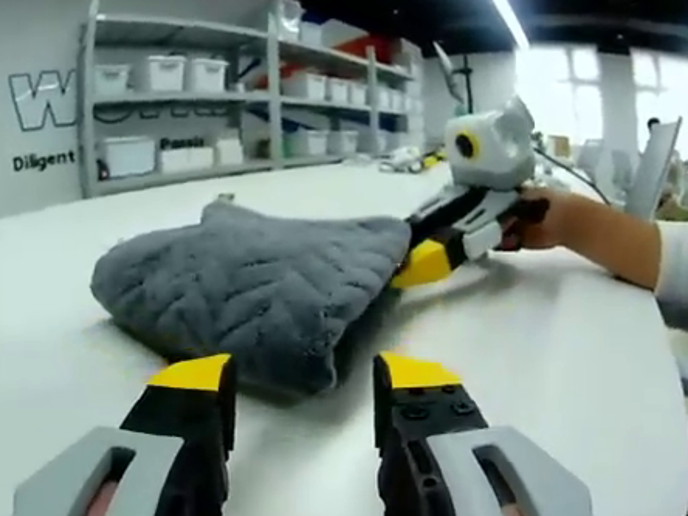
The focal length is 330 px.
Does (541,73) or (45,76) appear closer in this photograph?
(45,76)

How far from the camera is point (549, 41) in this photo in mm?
3805

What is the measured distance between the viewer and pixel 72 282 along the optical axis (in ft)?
0.872

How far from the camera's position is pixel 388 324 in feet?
0.780

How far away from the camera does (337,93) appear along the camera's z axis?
3197mm

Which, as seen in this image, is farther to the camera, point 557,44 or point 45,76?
point 557,44

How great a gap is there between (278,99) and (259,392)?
2.719 meters

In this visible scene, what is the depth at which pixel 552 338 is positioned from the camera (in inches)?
7.79

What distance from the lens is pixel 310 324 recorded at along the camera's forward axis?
0.143 m

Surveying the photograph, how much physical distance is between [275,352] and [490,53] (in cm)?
645.9

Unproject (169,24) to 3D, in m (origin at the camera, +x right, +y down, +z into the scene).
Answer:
(-1.172, -1.600, 1.598)

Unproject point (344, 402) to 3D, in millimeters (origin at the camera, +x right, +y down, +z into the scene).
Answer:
(2, 77, 163)

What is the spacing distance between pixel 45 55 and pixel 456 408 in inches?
125.63

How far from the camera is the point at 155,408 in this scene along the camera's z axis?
76mm

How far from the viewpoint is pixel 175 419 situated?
2.89 inches

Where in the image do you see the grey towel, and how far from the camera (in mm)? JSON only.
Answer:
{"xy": [247, 292], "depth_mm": 164}

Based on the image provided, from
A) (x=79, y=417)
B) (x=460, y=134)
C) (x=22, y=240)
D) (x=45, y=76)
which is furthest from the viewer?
(x=45, y=76)

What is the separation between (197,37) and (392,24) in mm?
3557
